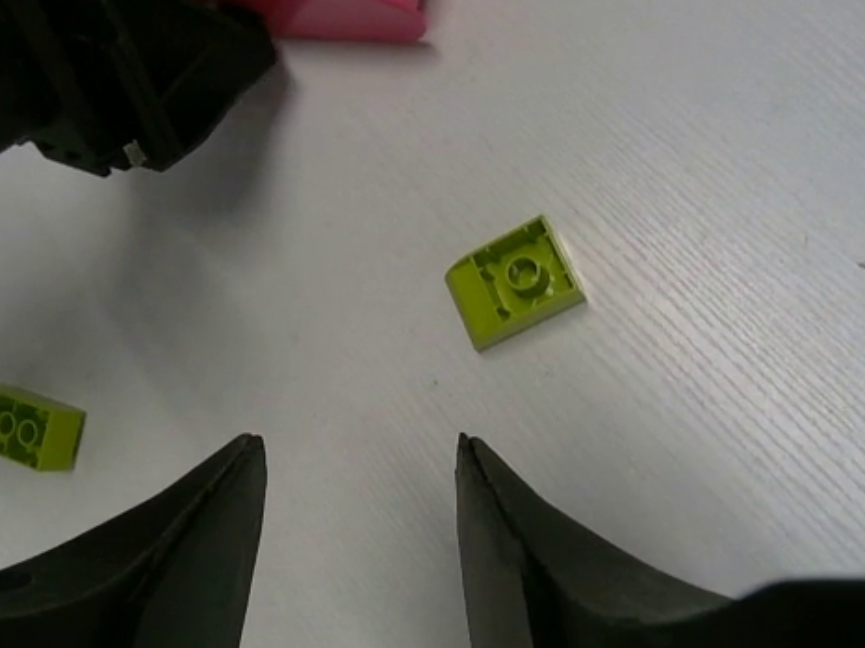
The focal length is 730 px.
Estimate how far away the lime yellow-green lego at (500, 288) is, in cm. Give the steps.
Physical size ≈ 4.4 cm
Opposite edges: (460, 308), (565, 257)
Size in the image = √((565 - 460)² + (308 - 257)²) = 117 px
Depth = focal length × physical size / size in the image = 730 × 4.4 / 117 = 27.5 cm
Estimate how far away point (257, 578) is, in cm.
32.6
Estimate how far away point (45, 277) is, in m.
0.40
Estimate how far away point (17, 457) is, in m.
0.37
